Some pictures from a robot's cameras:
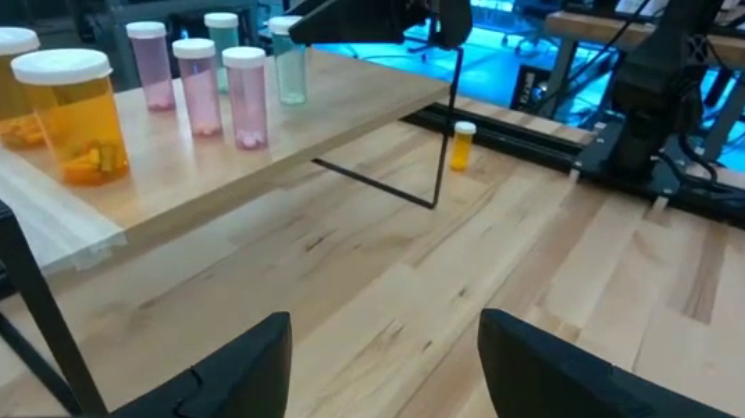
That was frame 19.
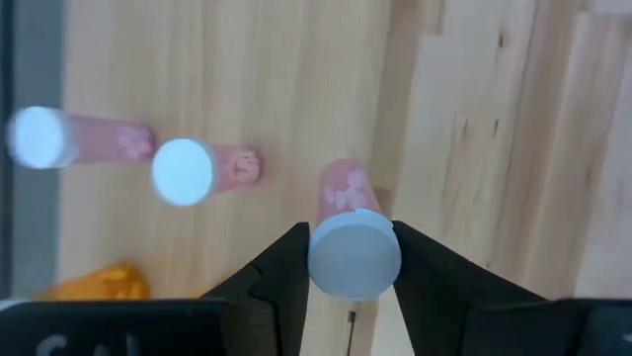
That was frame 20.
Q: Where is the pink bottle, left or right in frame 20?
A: Left.
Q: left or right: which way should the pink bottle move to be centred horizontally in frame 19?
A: Right.
